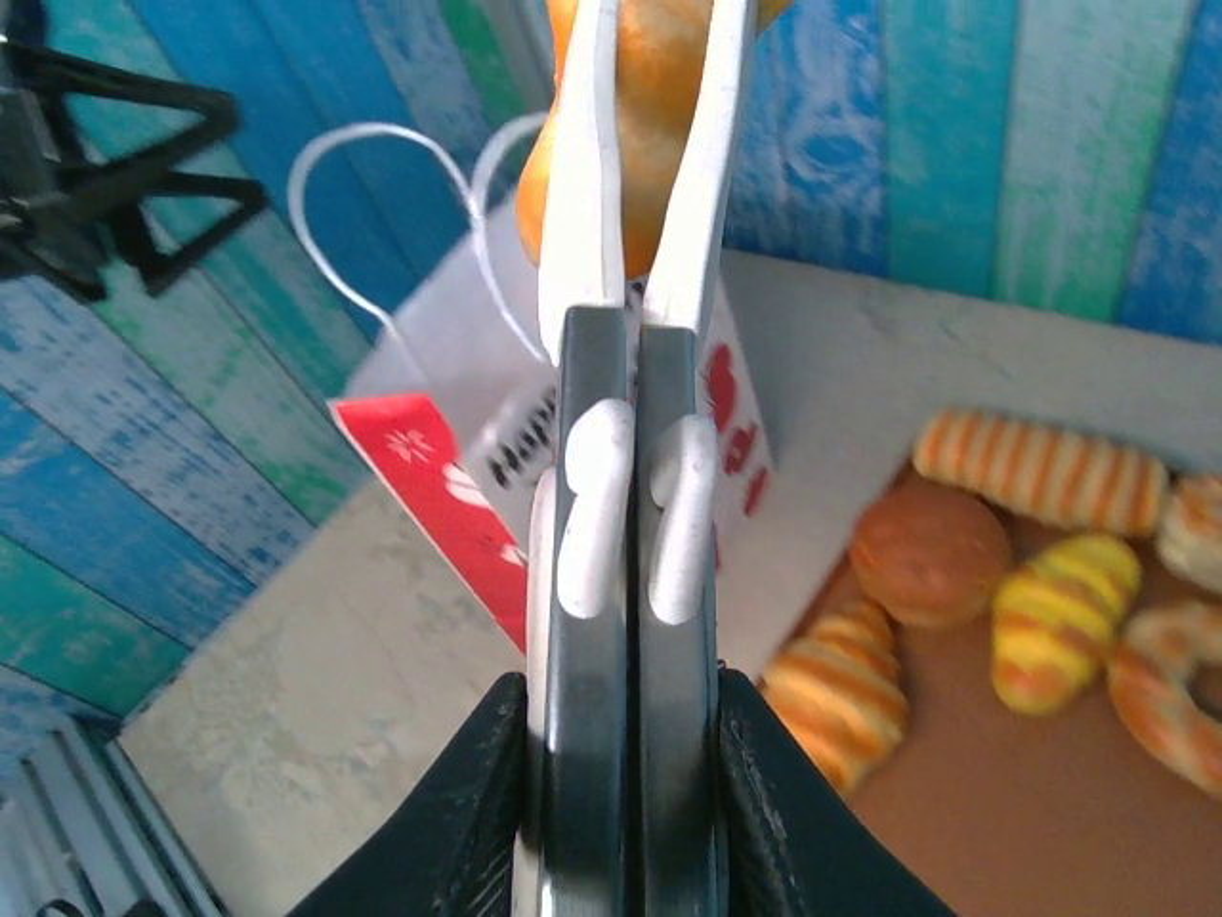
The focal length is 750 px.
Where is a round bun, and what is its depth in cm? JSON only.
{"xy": [930, 554], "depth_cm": 44.8}
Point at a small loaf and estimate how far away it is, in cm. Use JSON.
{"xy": [1066, 478], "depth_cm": 46.1}
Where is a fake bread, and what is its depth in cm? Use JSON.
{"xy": [1062, 606], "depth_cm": 41.2}
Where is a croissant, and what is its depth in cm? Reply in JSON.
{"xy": [833, 692], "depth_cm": 41.4}
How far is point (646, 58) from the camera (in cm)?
12.1
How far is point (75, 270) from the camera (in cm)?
31.8
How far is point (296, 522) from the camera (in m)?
0.759
